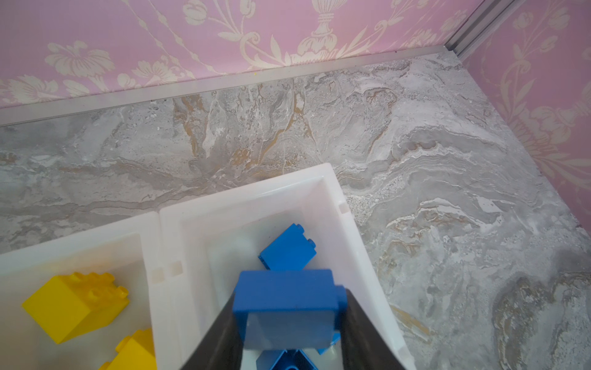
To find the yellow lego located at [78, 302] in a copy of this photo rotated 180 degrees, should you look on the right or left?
right

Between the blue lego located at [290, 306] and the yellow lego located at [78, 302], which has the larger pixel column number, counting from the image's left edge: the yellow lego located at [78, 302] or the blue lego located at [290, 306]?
the blue lego

